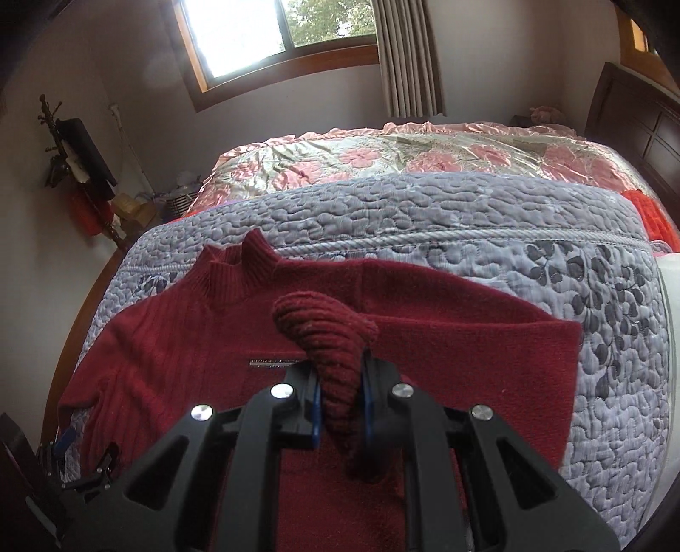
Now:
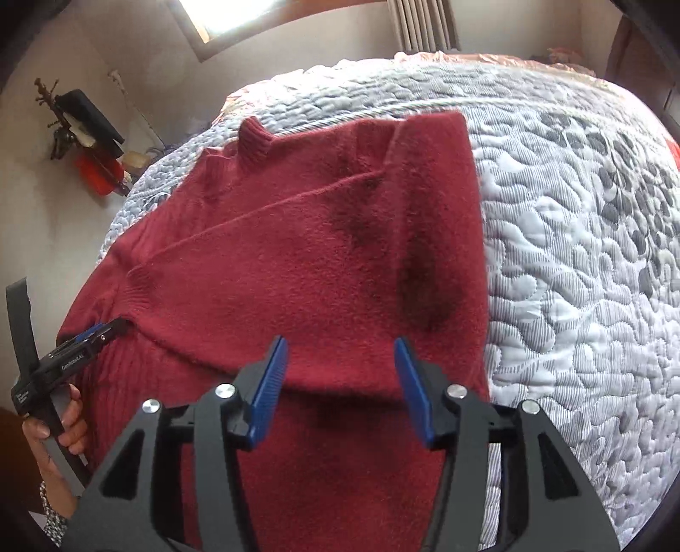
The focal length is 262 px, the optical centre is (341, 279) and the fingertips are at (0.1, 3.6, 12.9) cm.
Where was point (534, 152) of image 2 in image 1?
[517, 294]
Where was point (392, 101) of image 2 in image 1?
[393, 230]
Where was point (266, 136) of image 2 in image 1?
[271, 256]
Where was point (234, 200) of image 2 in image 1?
[243, 316]
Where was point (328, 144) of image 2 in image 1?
[334, 281]
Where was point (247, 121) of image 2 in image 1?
[252, 234]
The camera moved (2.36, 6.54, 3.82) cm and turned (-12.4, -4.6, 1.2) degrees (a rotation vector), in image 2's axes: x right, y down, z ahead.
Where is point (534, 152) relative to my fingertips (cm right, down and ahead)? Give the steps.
Same point in image 1: (517, 294)
Lens distortion: too large to triangulate
Depth by eye ≈ 14.1 cm
Right of the camera ≈ 14.6 cm
Down from the camera ≈ -9.6 cm
From the fingertips = (right, down, depth) - fingertips = (14.6, -9.6, 14.1) - (0.1, 3.6, 12.9) = (14.5, -13.2, 1.2) cm
Would closing now pinch that exact spot? no
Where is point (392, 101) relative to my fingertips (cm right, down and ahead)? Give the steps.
Same point in image 1: (393, 230)
Lens distortion: too large to triangulate
Depth by eye ≈ 20.9 cm
Right of the camera ≈ 5.0 cm
Down from the camera ≈ -17.4 cm
From the fingertips = (right, down, depth) - fingertips = (5.0, -17.4, 20.9) - (0.1, 3.6, 12.9) = (4.9, -21.0, 8.0) cm
Would closing now pinch that exact spot? no
